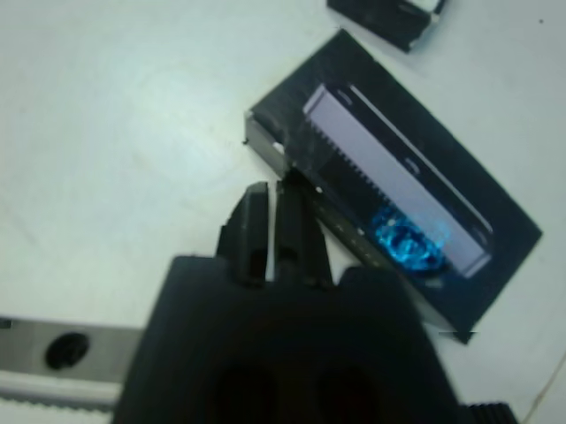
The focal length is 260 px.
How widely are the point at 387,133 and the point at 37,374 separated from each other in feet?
0.55

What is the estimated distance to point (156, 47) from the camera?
0.12 metres

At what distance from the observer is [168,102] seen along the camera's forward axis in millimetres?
117

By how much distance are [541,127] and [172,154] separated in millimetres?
185

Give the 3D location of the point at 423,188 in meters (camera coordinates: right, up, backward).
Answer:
(0.056, 0.009, -0.096)

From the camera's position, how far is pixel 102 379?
104mm

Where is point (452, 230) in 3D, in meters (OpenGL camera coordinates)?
(0.066, -0.006, -0.095)

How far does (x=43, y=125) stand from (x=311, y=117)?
11.5cm

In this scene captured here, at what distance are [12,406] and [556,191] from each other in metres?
0.27

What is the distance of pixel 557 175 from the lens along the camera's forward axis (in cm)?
12.8

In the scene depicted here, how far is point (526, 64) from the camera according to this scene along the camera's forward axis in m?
0.13

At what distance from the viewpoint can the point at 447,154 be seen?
0.326 ft

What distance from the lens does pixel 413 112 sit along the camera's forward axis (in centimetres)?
10.1

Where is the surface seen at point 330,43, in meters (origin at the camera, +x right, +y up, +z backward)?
(0.024, 0.067, -0.102)

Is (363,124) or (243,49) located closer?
(363,124)

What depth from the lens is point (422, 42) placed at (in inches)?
5.10

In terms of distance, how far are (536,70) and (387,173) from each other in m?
0.12

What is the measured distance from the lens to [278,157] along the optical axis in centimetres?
10.0

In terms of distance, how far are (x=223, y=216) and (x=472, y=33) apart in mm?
160
